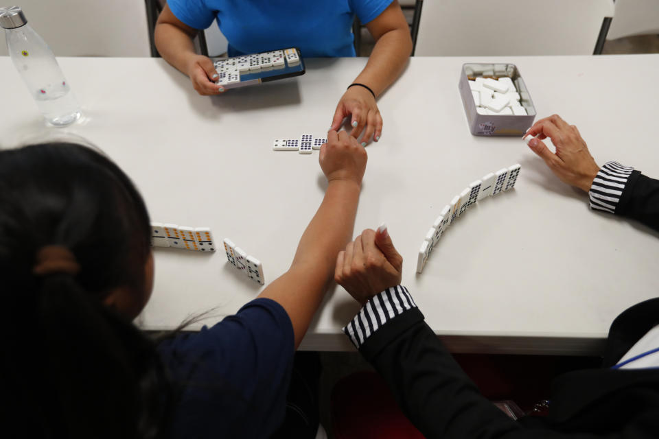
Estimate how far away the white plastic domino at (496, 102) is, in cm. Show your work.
Endpoints: (488, 110), (506, 95)
True size: about 5.2 cm
Size in pixels = sqrt((506 - 488)^2 + (110 - 95)^2) = 23 px
Focal length: about 450 px
Depth = focal length * true size / size in pixels = 450 * 5.2 / 23 = 101.7 cm
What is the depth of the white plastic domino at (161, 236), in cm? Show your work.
Endpoints: (160, 223), (160, 247)
True size: about 4.3 cm
Size in pixels = 247 - 223 = 24 px
Depth = focal length * true size / size in pixels = 450 * 4.3 / 24 = 80.6 cm
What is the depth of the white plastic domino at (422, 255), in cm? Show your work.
Endpoints: (428, 241), (416, 272)
True size: about 5.6 cm
Size in pixels = sqrt((428 - 416)^2 + (272 - 241)^2) = 33 px
Depth = focal length * true size / size in pixels = 450 * 5.6 / 33 = 76.4 cm
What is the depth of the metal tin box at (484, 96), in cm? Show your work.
Endpoints: (461, 101), (532, 101)
True size: about 16.4 cm
Size in pixels = 532 - 461 = 71 px
Depth = focal length * true size / size in pixels = 450 * 16.4 / 71 = 103.9 cm
